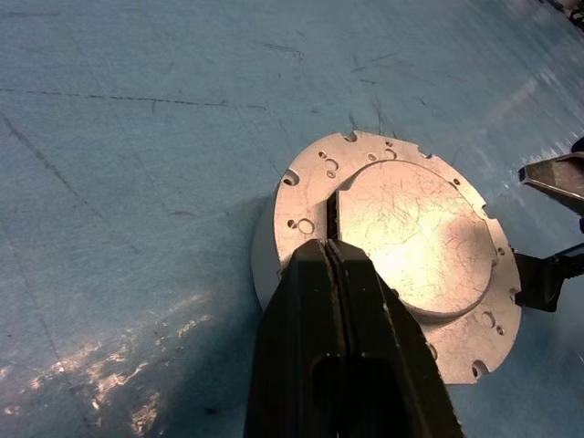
Report the depth value at the point @ (410, 246). Give it in cm. Answer in JSON.
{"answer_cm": 11.5}
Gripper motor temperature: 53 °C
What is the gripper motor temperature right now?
The gripper motor temperature is 53 °C.
Relative to the camera, is pixel (568, 119) nearer than pixel (508, 404)? Answer in JSON.
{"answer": false}
Which is the more faraway one, pixel (161, 322) or pixel (44, 50)? Answer in JSON.
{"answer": "pixel (44, 50)"}
Which lies at a shorter distance from the camera: pixel (144, 164) or pixel (505, 75)? Answer in JSON.
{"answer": "pixel (144, 164)"}
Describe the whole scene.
A round, silvery metal part with a raised disc and small holes around its rim sits on a scuffed blue surface. Dark gripper fingers reach in from the bottom of the view, and more dark parts show at the right edge. Light reflects off the metal and off the surface at the lower left.
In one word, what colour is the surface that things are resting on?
Blue
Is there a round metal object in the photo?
Yes, there is.
